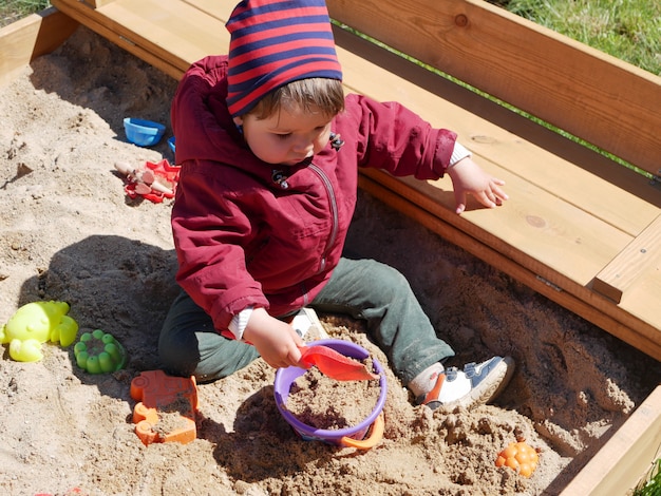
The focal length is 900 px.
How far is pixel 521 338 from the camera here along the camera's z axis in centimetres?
226

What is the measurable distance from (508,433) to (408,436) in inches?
9.3

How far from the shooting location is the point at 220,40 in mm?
2869

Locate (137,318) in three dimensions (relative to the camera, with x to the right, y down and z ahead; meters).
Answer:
(-0.50, 0.18, 2.33)

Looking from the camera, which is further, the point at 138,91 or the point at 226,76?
the point at 138,91

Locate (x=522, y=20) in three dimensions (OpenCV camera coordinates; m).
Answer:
(0.55, -0.65, 2.57)

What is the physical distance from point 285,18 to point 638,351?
113cm

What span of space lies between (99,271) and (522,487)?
3.97ft

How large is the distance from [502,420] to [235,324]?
0.72m

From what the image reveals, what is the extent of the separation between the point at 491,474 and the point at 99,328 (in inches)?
40.4

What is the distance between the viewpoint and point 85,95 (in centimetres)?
308

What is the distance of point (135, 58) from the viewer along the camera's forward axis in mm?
3133

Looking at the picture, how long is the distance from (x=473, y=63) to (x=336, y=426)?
1247mm

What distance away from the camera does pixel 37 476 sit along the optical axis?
189cm

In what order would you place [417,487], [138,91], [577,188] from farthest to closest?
[138,91], [577,188], [417,487]

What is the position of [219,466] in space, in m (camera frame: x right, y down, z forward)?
(-0.25, 0.49, 2.01)

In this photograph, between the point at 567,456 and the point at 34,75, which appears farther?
the point at 34,75

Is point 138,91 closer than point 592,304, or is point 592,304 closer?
point 592,304

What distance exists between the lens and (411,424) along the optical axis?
2.14m

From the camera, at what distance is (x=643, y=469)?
6.59 ft

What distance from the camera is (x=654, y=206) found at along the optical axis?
2.33 m

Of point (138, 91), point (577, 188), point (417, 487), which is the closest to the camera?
point (417, 487)

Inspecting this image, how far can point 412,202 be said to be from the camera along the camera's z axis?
2.41 metres
